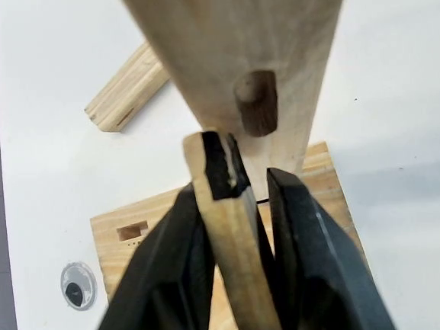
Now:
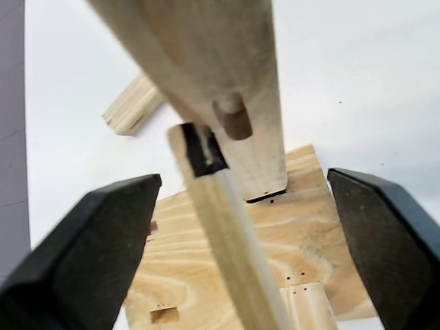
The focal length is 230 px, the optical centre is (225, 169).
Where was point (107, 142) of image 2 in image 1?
[92, 139]
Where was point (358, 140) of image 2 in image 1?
[374, 140]
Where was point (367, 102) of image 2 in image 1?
[385, 97]
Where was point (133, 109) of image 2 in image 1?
[120, 102]
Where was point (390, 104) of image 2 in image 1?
[410, 100]
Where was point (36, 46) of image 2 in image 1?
[9, 31]
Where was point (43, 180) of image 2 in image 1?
[21, 180]
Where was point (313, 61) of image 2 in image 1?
hidden
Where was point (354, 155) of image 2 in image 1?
[369, 156]
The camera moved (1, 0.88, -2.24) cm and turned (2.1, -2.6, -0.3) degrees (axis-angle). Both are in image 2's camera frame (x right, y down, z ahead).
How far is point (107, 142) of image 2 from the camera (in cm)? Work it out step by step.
Same point in image 1: (92, 139)
Lens distortion: small
Without the rotation = (92, 139) rotated by (-2.1, 2.6, 0.3) degrees = (106, 148)
Disparity in y = 148 − 142 = 6 px, too small to triangulate
Depth by eye ≈ 29.1 cm
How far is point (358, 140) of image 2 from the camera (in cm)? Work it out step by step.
Same point in image 1: (374, 140)
Lens distortion: small
Without the rotation = (374, 140) rotated by (-2.1, 2.6, 0.3) degrees = (389, 149)
Disparity in x = 389 − 358 = 31 px
Pixels from centre = 389 − 225 = 164 px
Depth = (focal length × move right − pixels from centre × move ahead) ÷ disparity = (230 × 1 − 164 × (-2.24)) ÷ 31 = (230 − (-367.36)) ÷ 31 = 597.36 ÷ 31 = 19.3 cm
